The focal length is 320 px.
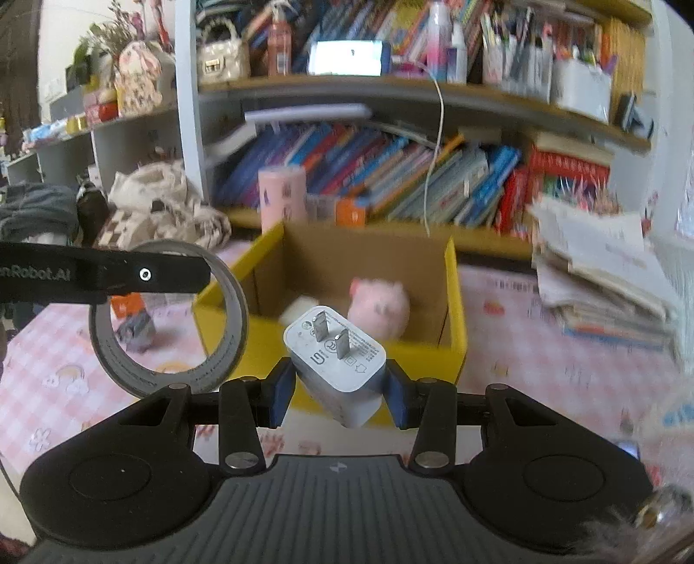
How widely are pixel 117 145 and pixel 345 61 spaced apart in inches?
28.85

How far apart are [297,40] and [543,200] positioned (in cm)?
57.6

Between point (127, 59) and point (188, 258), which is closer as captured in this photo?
point (188, 258)

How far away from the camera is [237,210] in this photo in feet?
2.299

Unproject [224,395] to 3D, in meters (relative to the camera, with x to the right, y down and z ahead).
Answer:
(-0.031, 0.030, 0.084)

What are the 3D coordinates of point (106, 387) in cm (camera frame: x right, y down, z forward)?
(-28.9, 12.4, 32.3)

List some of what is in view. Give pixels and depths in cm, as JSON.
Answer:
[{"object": "pink plush toy", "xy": [382, 304], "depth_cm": 35.0}, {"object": "white plug charger", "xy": [336, 365], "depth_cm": 11.8}, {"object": "tape roll", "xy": [174, 321], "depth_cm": 43.8}]

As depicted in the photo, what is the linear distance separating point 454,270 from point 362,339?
0.776 feet

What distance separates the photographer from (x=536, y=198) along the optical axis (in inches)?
22.17

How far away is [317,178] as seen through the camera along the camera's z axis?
0.646 metres

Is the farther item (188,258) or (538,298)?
(538,298)

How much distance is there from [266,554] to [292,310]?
364 mm

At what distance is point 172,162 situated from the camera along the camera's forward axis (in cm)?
65.0

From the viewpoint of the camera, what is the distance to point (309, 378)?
4.90 inches

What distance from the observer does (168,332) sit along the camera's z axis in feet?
1.364

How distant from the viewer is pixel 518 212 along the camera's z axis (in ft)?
1.932

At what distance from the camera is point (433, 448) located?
60 mm

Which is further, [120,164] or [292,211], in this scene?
[120,164]
